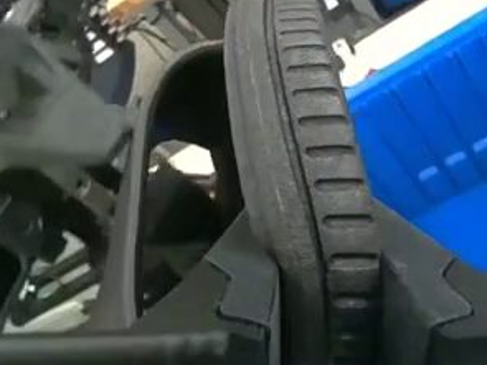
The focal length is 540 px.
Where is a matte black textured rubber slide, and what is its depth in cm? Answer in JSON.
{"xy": [306, 192], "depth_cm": 8.5}
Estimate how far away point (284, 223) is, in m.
0.083
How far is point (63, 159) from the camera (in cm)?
17.9
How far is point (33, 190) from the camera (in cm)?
20.4
